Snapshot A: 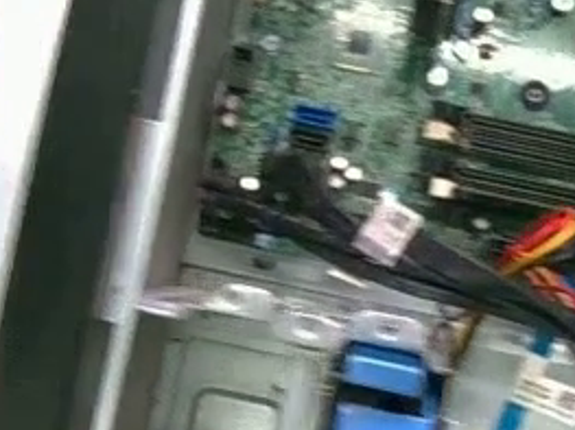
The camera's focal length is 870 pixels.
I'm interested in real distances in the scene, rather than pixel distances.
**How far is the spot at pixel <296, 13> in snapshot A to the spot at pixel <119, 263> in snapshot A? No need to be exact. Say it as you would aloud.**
Eighteen centimetres.

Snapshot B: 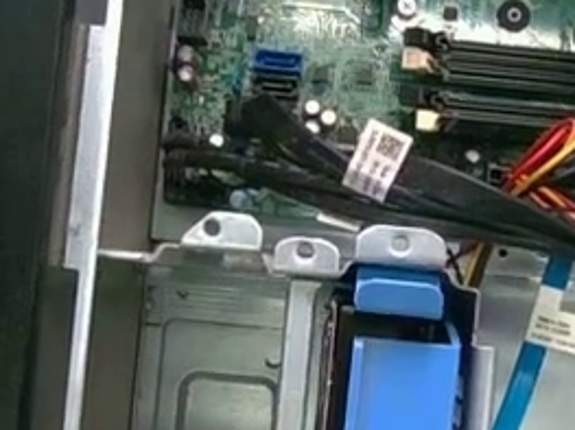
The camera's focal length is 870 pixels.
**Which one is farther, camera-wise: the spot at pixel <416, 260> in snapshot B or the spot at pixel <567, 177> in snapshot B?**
The spot at pixel <567, 177> in snapshot B.

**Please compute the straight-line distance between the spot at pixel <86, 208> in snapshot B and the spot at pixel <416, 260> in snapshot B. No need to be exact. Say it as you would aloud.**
Six centimetres.

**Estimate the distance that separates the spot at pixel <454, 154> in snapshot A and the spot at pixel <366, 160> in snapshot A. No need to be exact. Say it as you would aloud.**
Three centimetres.

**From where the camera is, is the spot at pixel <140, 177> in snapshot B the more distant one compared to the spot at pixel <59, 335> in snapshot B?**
Yes.

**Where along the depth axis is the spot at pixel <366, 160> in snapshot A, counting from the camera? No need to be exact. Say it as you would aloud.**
Thirty-four centimetres.

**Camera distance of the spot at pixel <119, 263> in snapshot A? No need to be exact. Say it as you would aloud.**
Nineteen centimetres.

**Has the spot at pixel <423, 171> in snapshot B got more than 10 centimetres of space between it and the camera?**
Yes.

